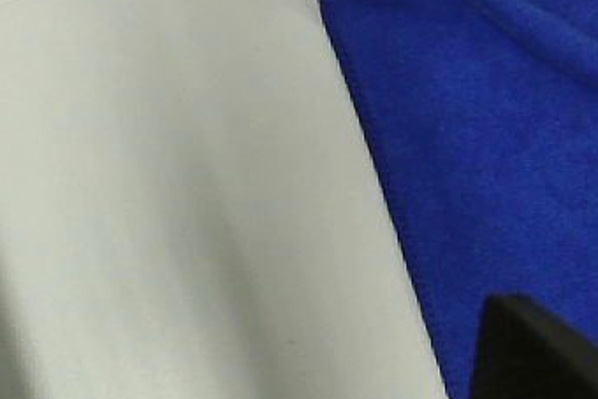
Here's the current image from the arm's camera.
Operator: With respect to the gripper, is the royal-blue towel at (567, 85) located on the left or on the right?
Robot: Going by the photo, right.
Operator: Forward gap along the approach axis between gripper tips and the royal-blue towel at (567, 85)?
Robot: Something like 10.6 inches.
